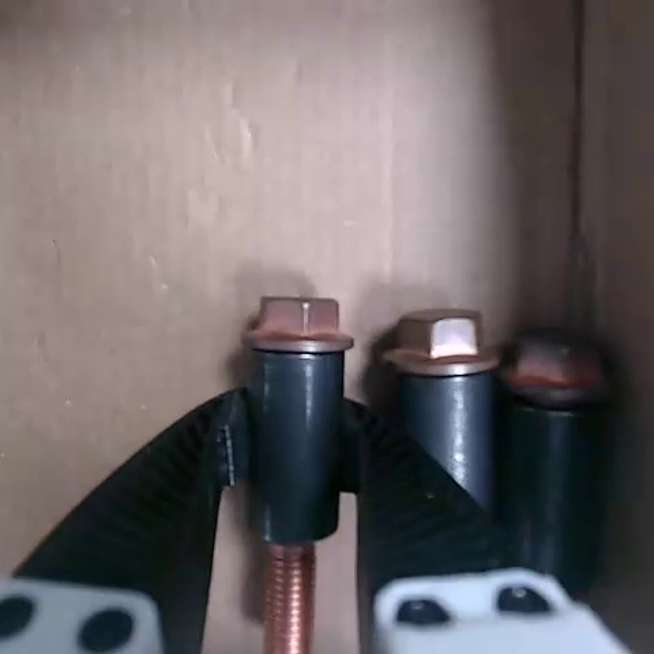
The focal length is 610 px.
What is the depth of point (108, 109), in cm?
12.4
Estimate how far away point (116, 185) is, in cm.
12.6
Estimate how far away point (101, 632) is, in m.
0.071
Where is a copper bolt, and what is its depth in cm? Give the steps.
Location: (288, 585)
Edge pixels: (263, 598), (314, 598)
Apparent span = 314 - 263 = 51 px
True span ≈ 1.0 cm
Depth = focal length · true span / apparent span = 610 · 1.0 / 51 = 12.0 cm
